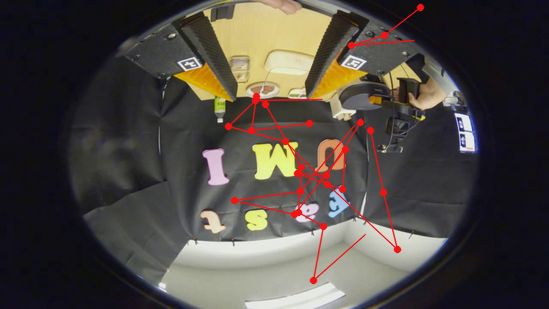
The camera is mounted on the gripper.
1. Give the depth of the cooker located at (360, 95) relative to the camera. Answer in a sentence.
The estimated depth of the cooker located at (360, 95) from the camera is 397 millimetres.
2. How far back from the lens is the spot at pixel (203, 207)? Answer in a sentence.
The spot at pixel (203, 207) sits 958 millimetres from the camera.
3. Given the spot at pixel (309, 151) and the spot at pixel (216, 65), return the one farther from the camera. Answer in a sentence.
Of the spot at pixel (309, 151) and the spot at pixel (216, 65), the one with the larger depth is the spot at pixel (309, 151).
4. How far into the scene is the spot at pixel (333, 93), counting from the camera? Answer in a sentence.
The camera sees the spot at pixel (333, 93) at a depth of 810 millimetres.
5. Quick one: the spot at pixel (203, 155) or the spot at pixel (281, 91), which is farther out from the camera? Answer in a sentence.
In terms of distance to the camera, between the spot at pixel (281, 91) and the spot at pixel (203, 155) the larger belongs to the spot at pixel (203, 155).
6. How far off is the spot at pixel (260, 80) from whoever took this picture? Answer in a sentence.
The camera is separated from the spot at pixel (260, 80) by 619 millimetres.
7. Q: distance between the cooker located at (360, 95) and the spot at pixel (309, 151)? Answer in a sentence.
A string stretched from the cooker located at (360, 95) to the spot at pixel (309, 151) would measure 745 millimetres.
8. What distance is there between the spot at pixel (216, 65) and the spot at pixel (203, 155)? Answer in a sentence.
Measured in 3D, the distance from the spot at pixel (216, 65) to the spot at pixel (203, 155) is 967 millimetres.
